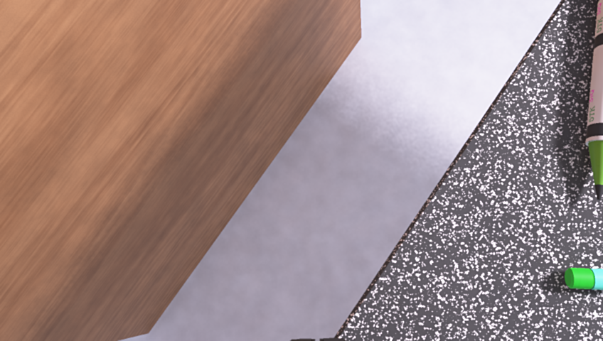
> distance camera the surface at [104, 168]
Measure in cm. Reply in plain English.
Approximately 58.3 centimeters.
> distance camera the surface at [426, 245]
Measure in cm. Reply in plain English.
Approximately 26.0 centimeters.
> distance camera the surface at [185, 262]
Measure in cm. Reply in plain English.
Approximately 101.1 centimeters.
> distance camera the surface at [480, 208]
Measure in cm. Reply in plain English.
Approximately 26.0 centimeters.
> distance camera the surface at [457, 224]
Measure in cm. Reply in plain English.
Approximately 26.0 centimeters.
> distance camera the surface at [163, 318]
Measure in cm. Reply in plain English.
Approximately 107.4 centimeters.
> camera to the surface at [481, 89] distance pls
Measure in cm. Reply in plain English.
Approximately 108.9 centimeters.
